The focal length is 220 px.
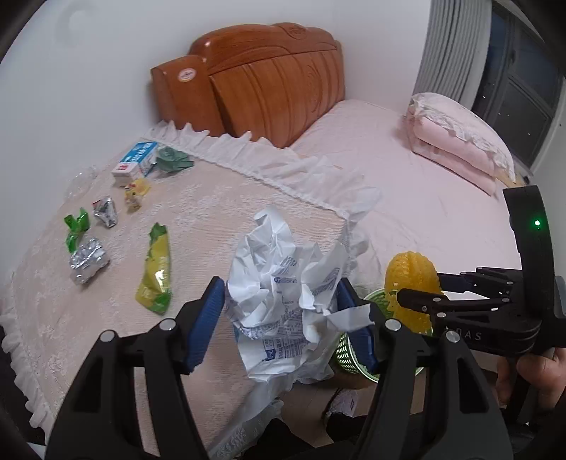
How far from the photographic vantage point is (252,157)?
378mm

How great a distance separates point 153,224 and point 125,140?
1.190ft

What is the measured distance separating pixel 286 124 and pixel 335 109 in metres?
0.673

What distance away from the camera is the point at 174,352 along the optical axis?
6.3 centimetres

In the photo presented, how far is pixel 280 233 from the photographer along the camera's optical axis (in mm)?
126

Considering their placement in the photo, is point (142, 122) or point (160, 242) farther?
point (142, 122)

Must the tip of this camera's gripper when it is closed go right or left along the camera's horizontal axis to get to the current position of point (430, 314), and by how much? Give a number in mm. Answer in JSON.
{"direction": "right", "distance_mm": 119}

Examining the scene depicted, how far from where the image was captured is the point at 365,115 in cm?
126.7

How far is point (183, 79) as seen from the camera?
1.387 ft

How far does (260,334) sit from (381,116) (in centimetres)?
165.5

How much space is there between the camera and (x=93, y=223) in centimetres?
30.6

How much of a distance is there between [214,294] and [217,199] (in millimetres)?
249

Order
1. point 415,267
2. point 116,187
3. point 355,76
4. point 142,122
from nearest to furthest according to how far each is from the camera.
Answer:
point 415,267, point 116,187, point 142,122, point 355,76

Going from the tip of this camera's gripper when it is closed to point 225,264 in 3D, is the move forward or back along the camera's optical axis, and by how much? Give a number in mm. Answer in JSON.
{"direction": "forward", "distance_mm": 127}

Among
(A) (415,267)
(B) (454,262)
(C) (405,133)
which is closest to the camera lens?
(A) (415,267)

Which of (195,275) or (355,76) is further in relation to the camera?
(355,76)

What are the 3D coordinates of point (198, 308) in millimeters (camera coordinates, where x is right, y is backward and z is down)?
(-35, -87, 34)

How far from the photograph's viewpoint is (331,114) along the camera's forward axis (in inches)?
48.60

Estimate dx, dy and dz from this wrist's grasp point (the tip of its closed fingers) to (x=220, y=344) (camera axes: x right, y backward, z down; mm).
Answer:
(-61, -69, 83)

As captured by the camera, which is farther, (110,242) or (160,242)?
(110,242)

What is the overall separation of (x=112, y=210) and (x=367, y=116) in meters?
1.512

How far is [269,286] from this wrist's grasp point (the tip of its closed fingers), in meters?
0.024

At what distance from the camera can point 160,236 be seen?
0.245m

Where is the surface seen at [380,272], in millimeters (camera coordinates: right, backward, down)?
(306, -596, 127)

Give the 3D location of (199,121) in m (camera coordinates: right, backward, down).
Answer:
(-0.220, -0.522, -0.301)

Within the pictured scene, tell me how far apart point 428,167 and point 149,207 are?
122.5 centimetres

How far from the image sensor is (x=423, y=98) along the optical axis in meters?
0.903
